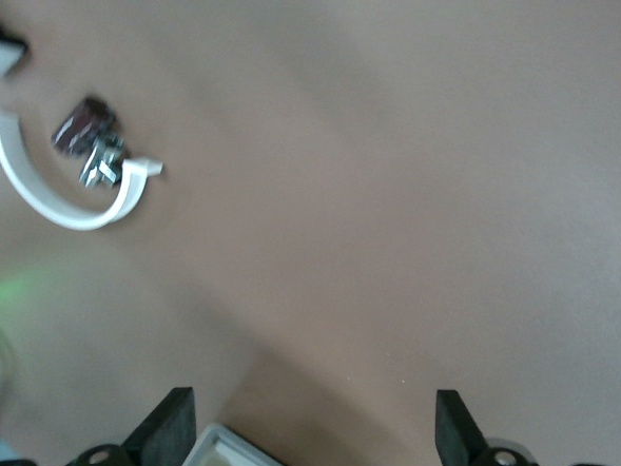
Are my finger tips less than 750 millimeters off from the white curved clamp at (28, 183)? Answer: Yes
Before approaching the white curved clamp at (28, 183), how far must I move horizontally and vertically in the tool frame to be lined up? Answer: 322 millimeters to the left; 117 millimeters up
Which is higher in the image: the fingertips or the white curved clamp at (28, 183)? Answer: The white curved clamp at (28, 183)
